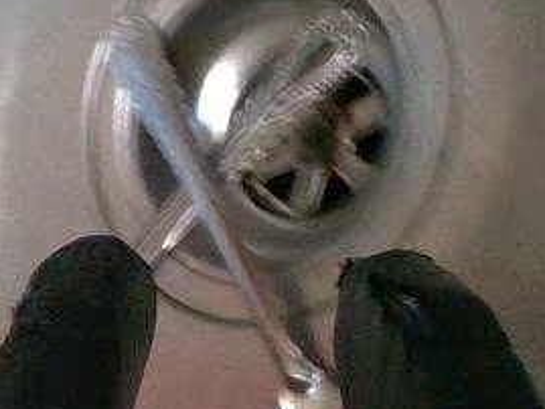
From the camera's viewpoint, the closer of the drain at (272,110) and the spot at (371,389) is the spot at (371,389).
The camera is separated from the spot at (203,169) by 8.6 in.
Seen from the camera, the spot at (189,90) lies at a depth of 8.7 in.
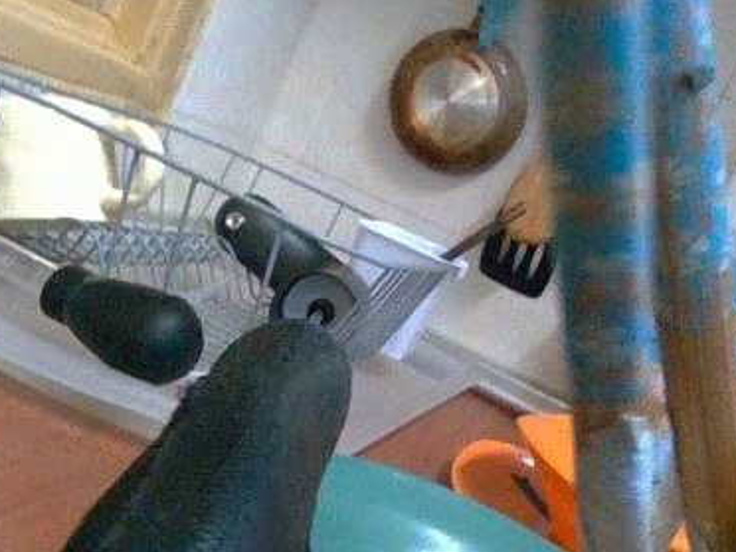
From the camera's viewpoint, the closer of the chopsticks at (616,220) and the spot at (252,335) is the chopsticks at (616,220).
The camera is separated from the spot at (622,157) by 2.4 in.
Seen from the camera, the spot at (410,543) lies at a depth of 13.9 in.
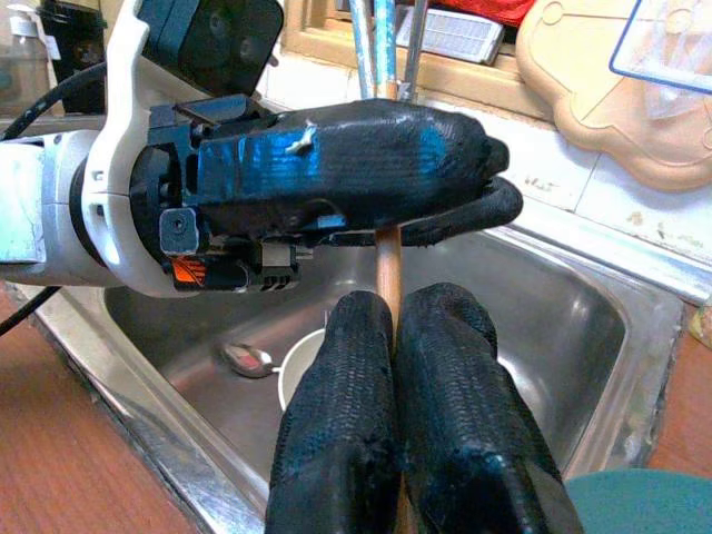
From the camera's viewpoint, the closer of the spoon at (246,358) and the spot at (305,255) is the spot at (305,255).
The camera is separated from the spot at (378,283) by 4.1 in.
Seen from the camera, the spot at (314,322) lies at a depth of 21.4 in.
